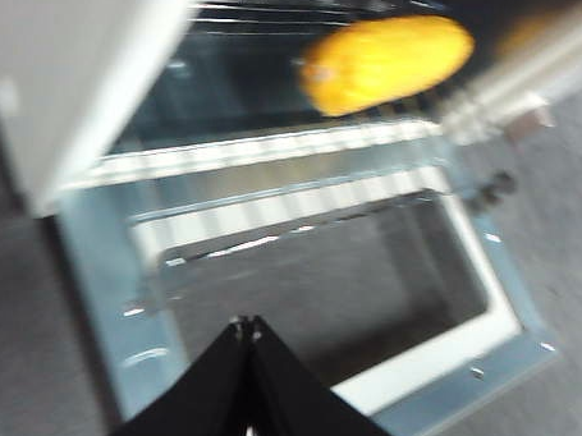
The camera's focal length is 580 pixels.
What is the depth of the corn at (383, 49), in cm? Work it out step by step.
Actual span ≈ 4.6 cm
Opposite edges: (375, 20), (397, 99)
Apparent span = √((397 − 375)² + (99 − 20)²) = 82 px
Distance from the camera = focal length × actual span ÷ apparent span = 580 × 4.6 ÷ 82 = 32.5 cm
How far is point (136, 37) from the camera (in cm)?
15.0
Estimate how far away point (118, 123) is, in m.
0.205
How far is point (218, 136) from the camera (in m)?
0.327
